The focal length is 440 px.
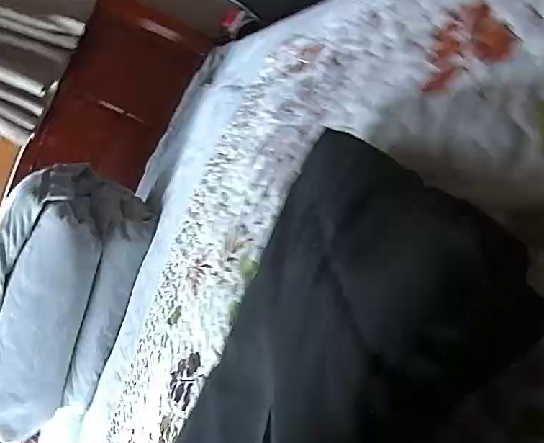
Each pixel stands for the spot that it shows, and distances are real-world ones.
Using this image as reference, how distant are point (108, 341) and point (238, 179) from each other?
2.440ft

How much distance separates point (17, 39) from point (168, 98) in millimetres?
794

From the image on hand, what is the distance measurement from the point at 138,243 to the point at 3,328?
17.96 inches

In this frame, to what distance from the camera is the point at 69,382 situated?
1060mm

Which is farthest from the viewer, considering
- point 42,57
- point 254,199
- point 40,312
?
point 42,57

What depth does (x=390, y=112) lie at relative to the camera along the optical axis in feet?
0.791

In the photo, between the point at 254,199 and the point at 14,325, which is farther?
the point at 14,325

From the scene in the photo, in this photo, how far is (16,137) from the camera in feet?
5.674

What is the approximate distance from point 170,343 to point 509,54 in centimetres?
47.1

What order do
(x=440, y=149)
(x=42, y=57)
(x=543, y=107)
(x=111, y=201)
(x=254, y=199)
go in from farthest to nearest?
1. (x=42, y=57)
2. (x=111, y=201)
3. (x=254, y=199)
4. (x=440, y=149)
5. (x=543, y=107)

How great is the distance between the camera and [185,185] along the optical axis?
2.878 ft

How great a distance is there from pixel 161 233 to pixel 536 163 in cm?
88.2

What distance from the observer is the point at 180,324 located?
1.675 ft

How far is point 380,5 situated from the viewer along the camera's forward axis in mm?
364

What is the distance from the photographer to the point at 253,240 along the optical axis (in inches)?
14.54

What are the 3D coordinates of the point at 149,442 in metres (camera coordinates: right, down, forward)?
(-0.152, 0.254, 0.466)

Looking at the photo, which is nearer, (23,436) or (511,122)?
(511,122)

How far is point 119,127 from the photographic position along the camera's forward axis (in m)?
1.874

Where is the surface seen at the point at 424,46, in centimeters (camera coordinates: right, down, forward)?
(8.8, -11.0, 24.5)

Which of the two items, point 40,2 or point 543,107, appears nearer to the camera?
point 543,107

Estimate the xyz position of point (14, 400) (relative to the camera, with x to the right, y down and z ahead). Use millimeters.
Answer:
(-711, 439, 980)

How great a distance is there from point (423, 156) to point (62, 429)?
1.395m

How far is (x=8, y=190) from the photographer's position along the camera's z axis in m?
1.878
